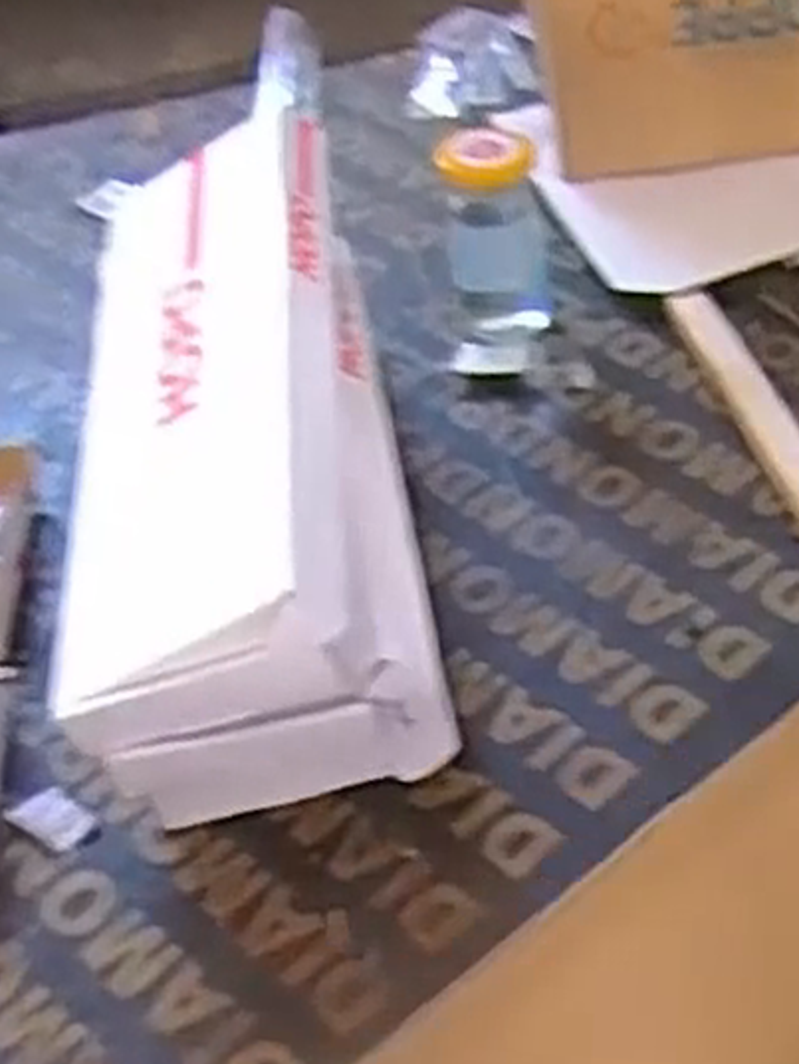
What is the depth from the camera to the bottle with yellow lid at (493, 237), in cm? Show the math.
Edge pixels: (483, 127), (506, 377)
Physical span parallel to the image plane ≈ 15.7 cm
Span in the image = √((506 - 483)² + (377 - 127)²) = 251 px
Focal length ≈ 1590 px
Distance from the camera = focal length × physical span / span in the image = 1590 × 15.7 / 251 = 99.5 cm
